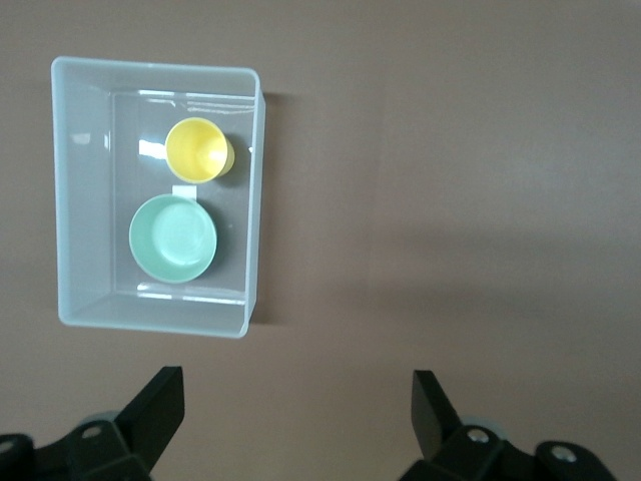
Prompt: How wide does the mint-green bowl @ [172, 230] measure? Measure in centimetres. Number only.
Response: 11.8

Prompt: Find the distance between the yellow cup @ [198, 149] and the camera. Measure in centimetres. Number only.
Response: 54.5

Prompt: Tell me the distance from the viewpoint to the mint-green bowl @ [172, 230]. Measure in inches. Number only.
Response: 22.4

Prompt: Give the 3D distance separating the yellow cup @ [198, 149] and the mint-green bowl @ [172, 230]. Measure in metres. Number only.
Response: 0.124

